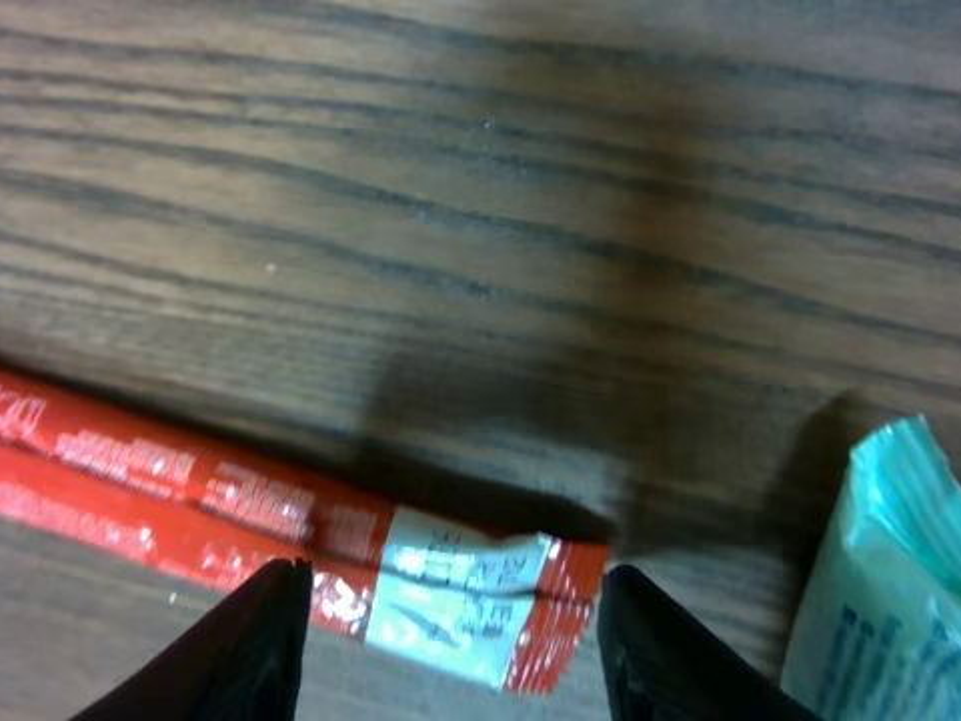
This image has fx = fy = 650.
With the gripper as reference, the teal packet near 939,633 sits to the right.
